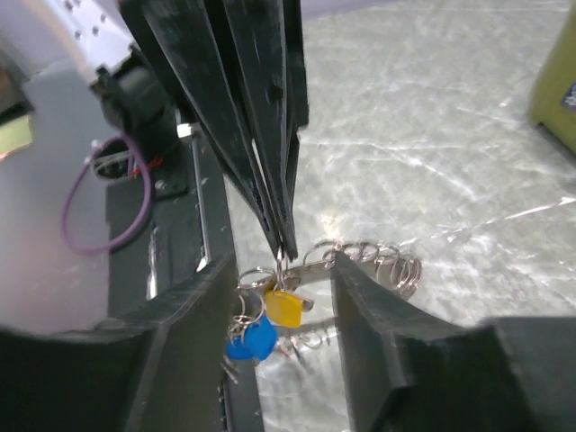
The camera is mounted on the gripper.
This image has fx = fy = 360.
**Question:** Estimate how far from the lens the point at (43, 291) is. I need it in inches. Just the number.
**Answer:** 17

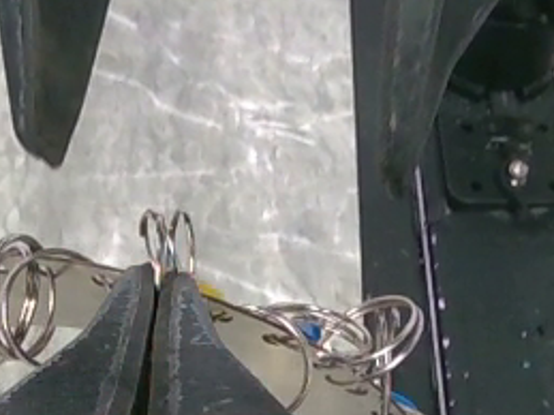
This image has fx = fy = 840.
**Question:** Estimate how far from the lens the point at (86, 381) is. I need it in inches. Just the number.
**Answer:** 4

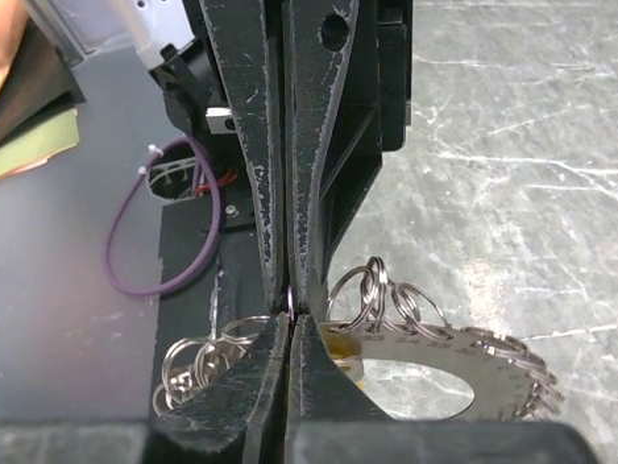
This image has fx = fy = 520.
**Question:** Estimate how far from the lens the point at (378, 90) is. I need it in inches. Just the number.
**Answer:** 7

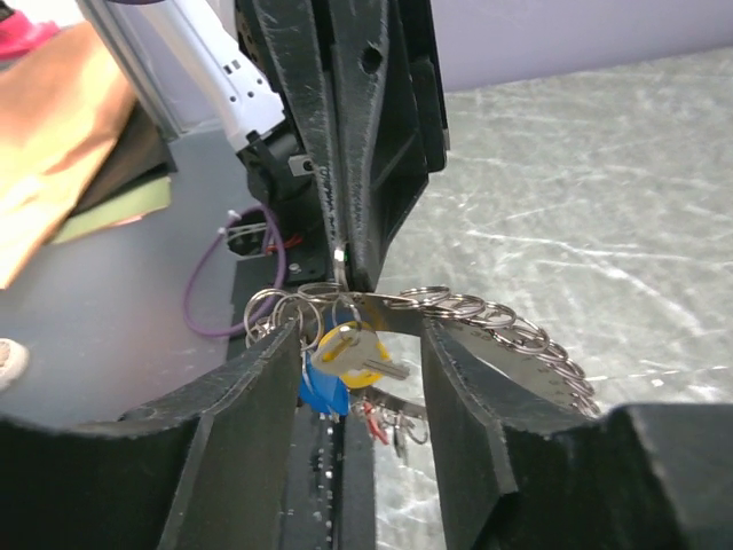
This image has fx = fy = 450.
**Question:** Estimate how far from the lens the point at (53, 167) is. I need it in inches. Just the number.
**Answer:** 27

